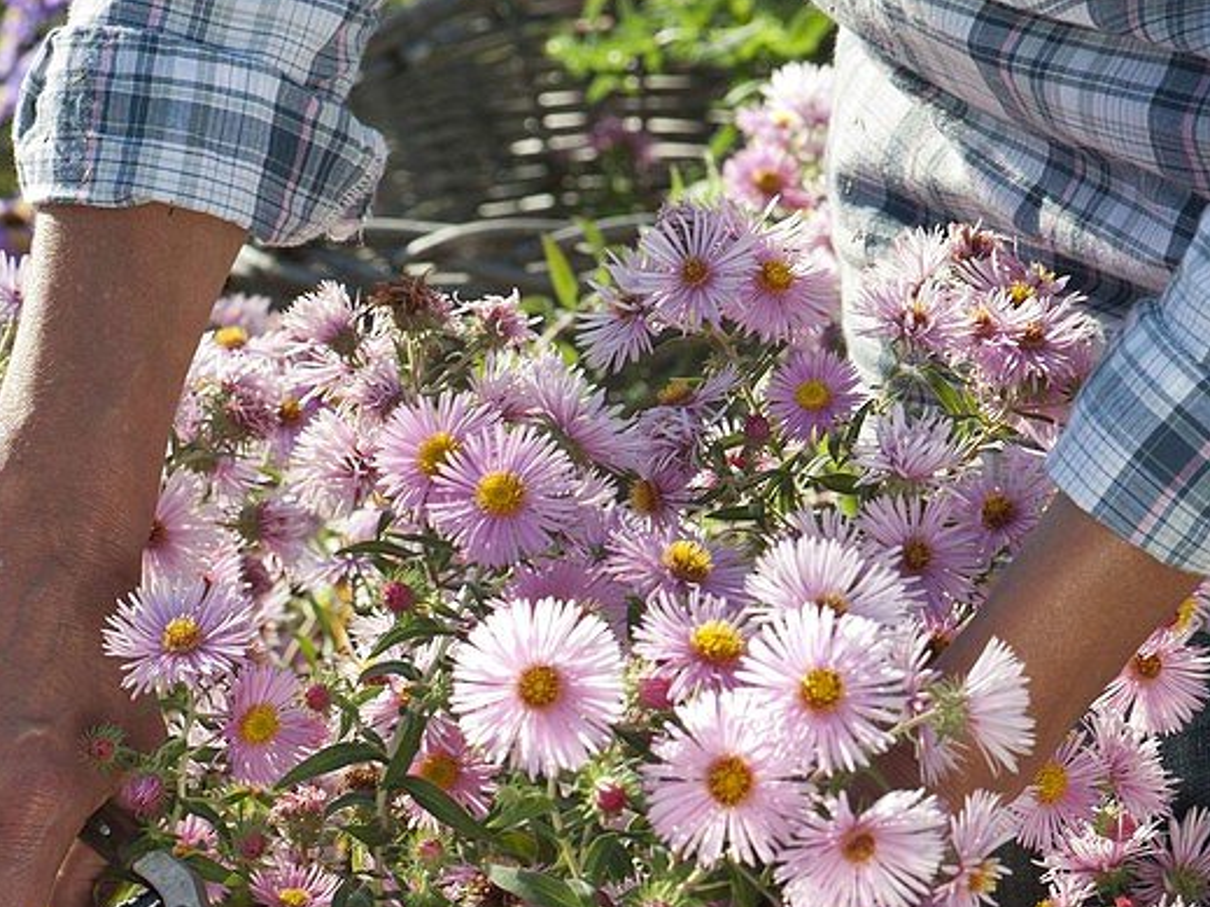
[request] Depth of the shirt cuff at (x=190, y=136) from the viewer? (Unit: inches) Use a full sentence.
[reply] The distance from the camera to the shirt cuff at (x=190, y=136) is 45.7 inches.
